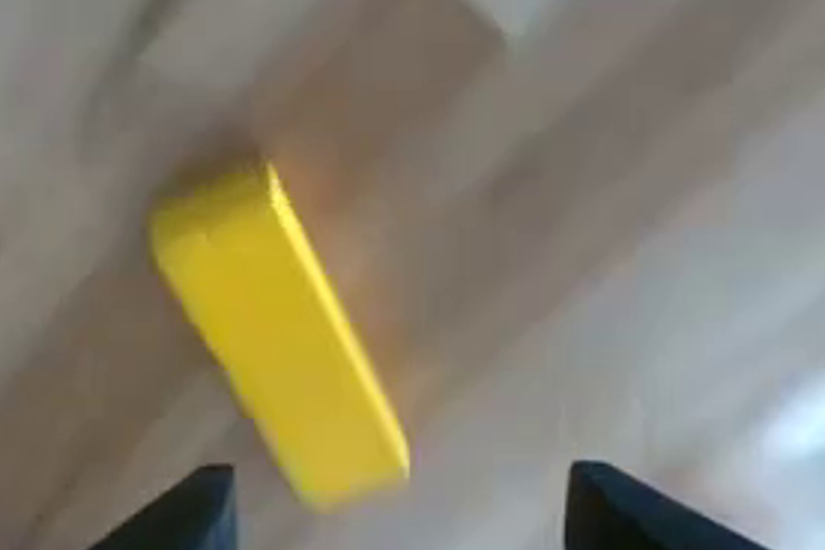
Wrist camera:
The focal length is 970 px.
Question: how wide would u say the yellow block is
Report lengths in centimeters.
Answer: 2.6 cm

